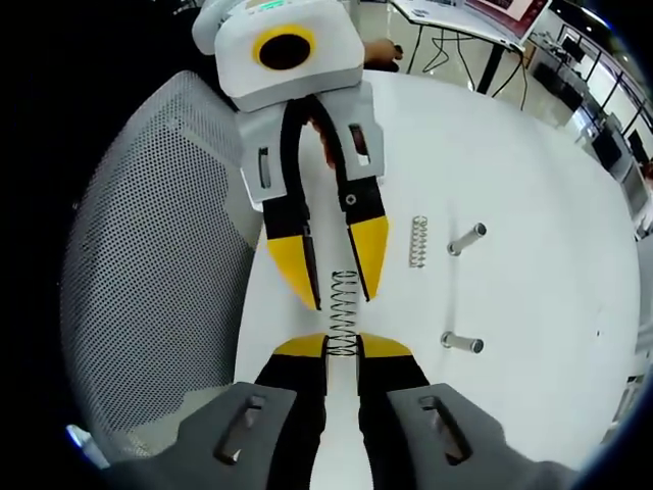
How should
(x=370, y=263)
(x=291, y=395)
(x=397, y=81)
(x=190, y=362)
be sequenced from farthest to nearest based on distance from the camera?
(x=397, y=81), (x=190, y=362), (x=370, y=263), (x=291, y=395)

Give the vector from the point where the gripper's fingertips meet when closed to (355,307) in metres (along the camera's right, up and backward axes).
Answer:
(0.016, 0.001, -0.069)

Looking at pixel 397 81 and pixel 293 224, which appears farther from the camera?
pixel 397 81

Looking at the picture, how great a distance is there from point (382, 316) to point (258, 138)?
0.176m

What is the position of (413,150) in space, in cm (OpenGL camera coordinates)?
(10.4, 12.0, -25.3)

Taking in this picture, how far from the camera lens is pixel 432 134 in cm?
26.2

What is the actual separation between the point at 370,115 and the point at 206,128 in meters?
0.173

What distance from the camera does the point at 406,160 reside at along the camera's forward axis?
0.247m

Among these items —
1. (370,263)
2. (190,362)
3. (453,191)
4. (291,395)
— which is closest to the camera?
(291,395)

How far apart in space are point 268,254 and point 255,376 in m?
0.130

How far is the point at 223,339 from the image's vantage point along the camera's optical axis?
0.212 metres

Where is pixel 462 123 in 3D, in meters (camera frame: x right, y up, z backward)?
(0.212, 0.197, -0.271)

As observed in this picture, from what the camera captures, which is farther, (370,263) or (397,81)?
(397,81)

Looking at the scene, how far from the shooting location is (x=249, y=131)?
110 millimetres

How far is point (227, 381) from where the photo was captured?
205 millimetres

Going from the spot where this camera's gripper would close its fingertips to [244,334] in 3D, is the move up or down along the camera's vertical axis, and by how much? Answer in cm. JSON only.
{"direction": "down", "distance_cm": 3.4}

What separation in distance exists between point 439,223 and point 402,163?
8.7 centimetres

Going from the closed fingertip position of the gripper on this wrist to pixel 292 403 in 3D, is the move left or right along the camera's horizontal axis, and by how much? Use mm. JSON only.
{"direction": "left", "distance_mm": 17}

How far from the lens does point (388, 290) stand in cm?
19.8

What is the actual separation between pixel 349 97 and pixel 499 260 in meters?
0.228

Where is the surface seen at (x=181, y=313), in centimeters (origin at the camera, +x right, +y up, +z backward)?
(-15.2, -7.1, -16.6)

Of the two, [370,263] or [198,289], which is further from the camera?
[198,289]

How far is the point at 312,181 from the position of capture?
9.73 inches

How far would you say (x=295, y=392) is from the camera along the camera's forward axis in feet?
0.184

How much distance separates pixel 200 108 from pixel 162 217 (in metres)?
0.115

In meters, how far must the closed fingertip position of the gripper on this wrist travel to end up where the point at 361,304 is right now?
0.073

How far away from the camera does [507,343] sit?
0.162 metres
